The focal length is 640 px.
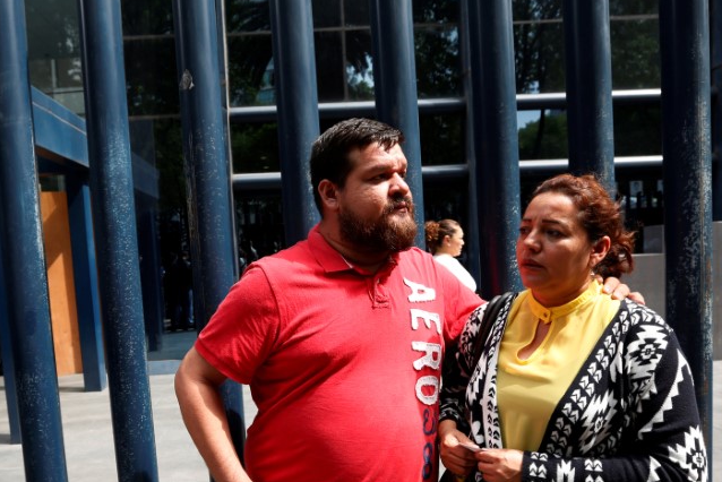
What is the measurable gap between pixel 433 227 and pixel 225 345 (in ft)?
13.3

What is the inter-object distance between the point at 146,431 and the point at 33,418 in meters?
0.37

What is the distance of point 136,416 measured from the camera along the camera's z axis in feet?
6.53

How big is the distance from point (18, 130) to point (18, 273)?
44 centimetres

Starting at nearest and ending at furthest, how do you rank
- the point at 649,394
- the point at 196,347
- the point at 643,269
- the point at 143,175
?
the point at 649,394 < the point at 196,347 < the point at 643,269 < the point at 143,175

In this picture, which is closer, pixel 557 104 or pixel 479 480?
pixel 479 480

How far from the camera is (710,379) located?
1.90m

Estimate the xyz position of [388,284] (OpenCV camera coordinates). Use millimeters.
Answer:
(78, 124, 1813)

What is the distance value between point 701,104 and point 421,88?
10461 millimetres

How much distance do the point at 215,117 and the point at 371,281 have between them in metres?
0.69

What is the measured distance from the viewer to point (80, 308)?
8.77 m

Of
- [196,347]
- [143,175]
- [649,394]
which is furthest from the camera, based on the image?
[143,175]

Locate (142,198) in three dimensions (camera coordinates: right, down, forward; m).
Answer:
(-3.56, -0.69, 10.34)

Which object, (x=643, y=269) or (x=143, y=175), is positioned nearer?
(x=643, y=269)

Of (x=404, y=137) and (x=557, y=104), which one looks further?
(x=557, y=104)

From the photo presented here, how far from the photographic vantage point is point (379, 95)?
1.97 meters

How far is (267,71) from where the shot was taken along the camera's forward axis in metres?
11.7

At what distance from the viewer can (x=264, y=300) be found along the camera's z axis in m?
1.67

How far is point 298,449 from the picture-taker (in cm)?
171

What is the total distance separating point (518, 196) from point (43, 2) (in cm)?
1080

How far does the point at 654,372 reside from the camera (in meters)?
1.45

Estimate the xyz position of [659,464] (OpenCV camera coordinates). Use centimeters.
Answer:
(66, 49, 142)

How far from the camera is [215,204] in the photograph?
1936mm
